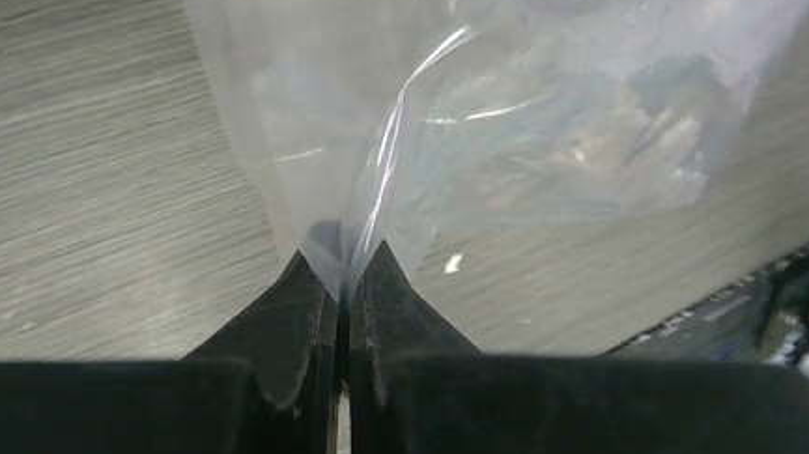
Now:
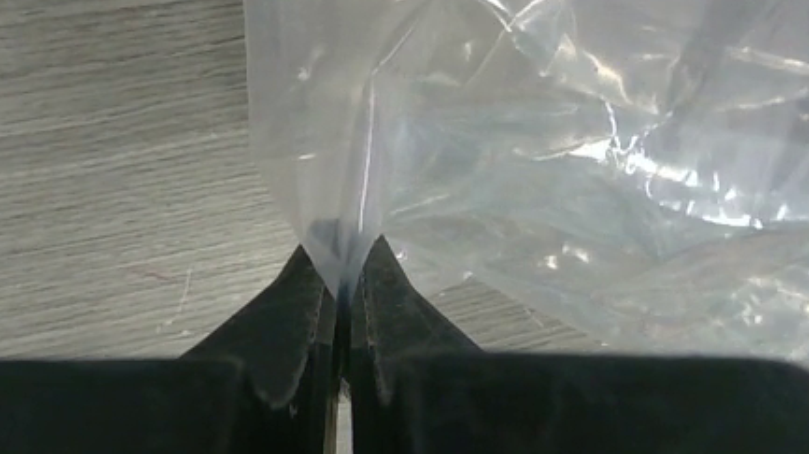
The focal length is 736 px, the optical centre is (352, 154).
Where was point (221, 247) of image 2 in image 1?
[50, 231]
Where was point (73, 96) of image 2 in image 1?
out of view
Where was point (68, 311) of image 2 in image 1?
out of view
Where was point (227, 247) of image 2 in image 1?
[56, 230]
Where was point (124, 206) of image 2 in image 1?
out of view
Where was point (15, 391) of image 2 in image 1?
on the gripper
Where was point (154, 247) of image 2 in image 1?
out of view
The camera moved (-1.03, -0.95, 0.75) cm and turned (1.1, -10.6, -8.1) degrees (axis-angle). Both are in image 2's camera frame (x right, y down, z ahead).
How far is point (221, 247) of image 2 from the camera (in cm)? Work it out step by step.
Match in image 1: (50, 231)
Lens distortion: small
With the camera's turn undone = (50, 231) rotated by (-1.1, 10.6, 8.1) degrees = (191, 209)
Shift in y = 209 - 247 = -38 px
Pixels from centre = 209 - 154 = 55 px
Depth = (focal length * move down - pixels from centre * move ahead) / shift = (736 * (-0.95) - 55 * 0.75) / (-38) = (-699.2 - 41.25) / (-38) = -740.45 / (-38) = 19.5 cm
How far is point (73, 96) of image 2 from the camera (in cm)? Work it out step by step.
Match in image 1: out of view, so can't triangulate
Depth ≈ 15.8 cm
